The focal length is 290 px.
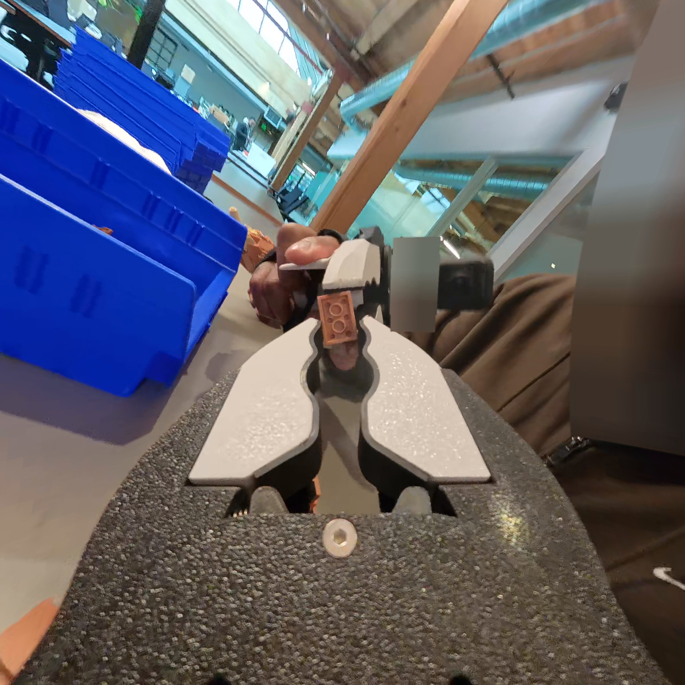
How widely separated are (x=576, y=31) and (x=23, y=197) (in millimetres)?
4108

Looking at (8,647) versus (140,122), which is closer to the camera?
(8,647)

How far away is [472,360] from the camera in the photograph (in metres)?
0.37

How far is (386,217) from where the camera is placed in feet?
13.68

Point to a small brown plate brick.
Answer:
[336, 318]

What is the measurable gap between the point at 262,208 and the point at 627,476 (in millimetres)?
1840

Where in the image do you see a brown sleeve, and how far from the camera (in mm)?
[511, 351], 331 mm

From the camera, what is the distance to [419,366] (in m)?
0.10

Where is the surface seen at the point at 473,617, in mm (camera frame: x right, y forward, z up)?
(19, 41, -39)

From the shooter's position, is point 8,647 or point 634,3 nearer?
point 8,647

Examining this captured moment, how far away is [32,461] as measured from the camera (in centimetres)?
13.7

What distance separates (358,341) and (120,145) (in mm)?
324

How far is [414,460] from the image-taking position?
0.07 m

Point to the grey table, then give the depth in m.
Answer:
[45,463], 0.139 m

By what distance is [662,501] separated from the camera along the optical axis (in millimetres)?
202

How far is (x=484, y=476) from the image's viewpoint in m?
0.06

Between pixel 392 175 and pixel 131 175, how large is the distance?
17.192ft

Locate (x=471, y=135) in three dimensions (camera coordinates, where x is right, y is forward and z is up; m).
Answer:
(1.464, 3.253, 2.348)

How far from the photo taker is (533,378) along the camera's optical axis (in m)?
0.30
